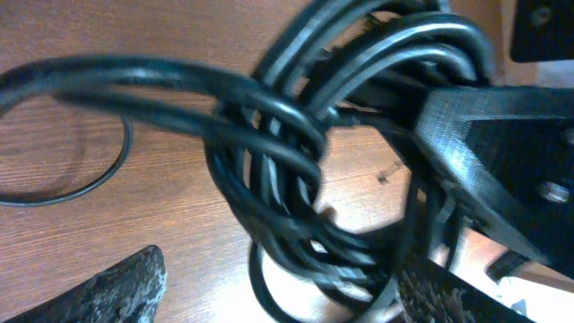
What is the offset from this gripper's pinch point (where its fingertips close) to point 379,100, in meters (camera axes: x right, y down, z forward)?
(0.033, -0.056, 0.007)

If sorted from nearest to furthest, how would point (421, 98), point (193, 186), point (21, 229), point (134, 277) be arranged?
point (134, 277) < point (421, 98) < point (21, 229) < point (193, 186)

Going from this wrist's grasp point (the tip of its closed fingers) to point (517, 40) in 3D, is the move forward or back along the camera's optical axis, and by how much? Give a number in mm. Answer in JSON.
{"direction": "forward", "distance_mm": 51}

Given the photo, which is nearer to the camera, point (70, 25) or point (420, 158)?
point (420, 158)

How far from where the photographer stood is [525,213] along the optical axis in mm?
106

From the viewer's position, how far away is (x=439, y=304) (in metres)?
0.075

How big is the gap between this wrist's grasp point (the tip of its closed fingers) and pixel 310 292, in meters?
0.296

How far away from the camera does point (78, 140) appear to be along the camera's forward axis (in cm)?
22.6

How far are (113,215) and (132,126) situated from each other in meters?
0.077

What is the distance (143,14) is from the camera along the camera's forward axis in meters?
0.254

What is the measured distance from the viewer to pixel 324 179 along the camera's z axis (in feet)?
1.230

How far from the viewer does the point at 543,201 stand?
10.7 cm

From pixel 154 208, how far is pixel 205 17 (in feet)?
0.625

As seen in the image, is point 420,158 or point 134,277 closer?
point 134,277

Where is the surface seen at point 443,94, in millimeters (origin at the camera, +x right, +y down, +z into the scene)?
(51, -22, 95)

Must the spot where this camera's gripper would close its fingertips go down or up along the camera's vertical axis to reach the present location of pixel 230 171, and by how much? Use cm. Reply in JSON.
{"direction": "up", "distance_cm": 3.1}

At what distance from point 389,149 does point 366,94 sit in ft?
1.231

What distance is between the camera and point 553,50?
13.5 centimetres

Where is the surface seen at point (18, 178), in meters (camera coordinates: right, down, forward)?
(-0.192, 0.011, 0.206)

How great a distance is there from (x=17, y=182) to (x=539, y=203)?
30.2 cm

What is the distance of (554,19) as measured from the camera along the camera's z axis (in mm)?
132

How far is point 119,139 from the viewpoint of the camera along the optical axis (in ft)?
0.796

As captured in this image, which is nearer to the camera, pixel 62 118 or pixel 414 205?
pixel 414 205

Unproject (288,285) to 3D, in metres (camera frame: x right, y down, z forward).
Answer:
(0.001, 0.145, 0.340)

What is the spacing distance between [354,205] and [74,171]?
0.322m

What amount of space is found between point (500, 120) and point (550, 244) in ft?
0.165

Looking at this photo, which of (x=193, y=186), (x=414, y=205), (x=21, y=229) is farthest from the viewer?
(x=193, y=186)
